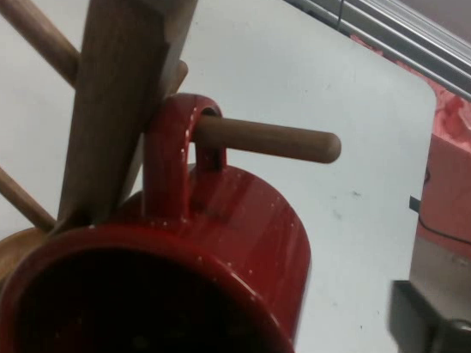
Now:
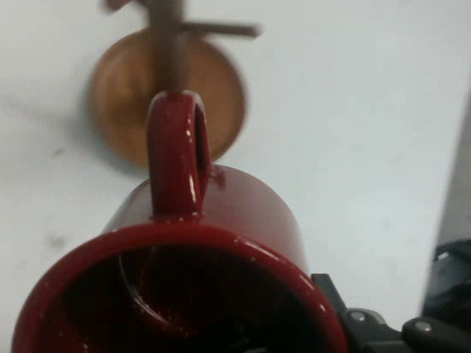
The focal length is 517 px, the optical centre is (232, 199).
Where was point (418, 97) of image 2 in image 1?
[349, 331]
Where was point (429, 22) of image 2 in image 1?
[358, 245]
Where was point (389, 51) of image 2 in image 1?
[319, 273]
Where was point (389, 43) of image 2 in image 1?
[319, 264]
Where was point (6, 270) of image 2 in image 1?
out of view
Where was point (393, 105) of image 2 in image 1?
[323, 338]
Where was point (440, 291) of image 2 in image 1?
out of view
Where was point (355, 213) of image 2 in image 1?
out of view
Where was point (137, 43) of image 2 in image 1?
[28, 244]
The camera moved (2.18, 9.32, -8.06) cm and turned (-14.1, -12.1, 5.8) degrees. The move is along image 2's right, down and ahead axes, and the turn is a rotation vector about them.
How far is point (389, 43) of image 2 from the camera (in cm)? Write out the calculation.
Same point in image 1: (319, 264)
Lens distortion: small
Corrected for the turn = (319, 264) rotated by (14.1, 12.1, -5.8) degrees = (438, 120)
Parallax in y = 120 - 43 = 77 px
Pixels from centre = 120 - 199 = -79 px
Depth = (focal length * move down - pixels from centre * move ahead) / parallax = (517 * 9.32 - (-79) * (-8.06)) / 77 = (4818.44 - 636.74) / 77 = 4181.7 / 77 = 54.3 cm
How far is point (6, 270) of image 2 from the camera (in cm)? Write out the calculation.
Same point in image 1: out of view, so can't triangulate
Estimated depth: about 44.4 cm
